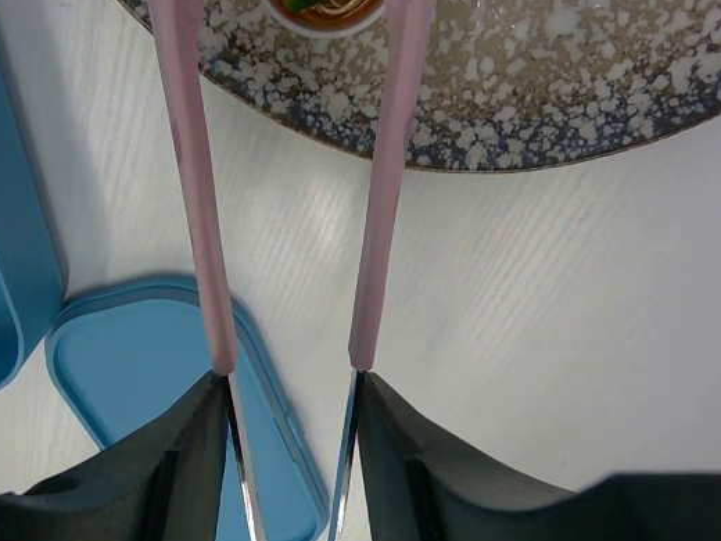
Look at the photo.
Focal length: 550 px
From the fingertips, the distance to the speckled plate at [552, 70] comes to 12.5 centimetres.
The left/right gap between the gripper fingers and the lid at [128, 348] measures 7.3 centimetres to the left.
